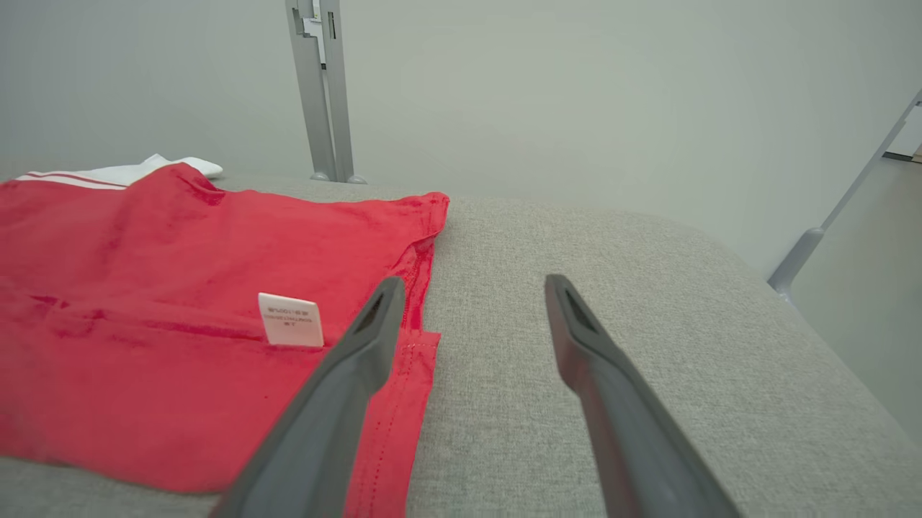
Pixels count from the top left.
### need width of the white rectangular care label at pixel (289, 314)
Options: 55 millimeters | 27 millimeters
27 millimeters

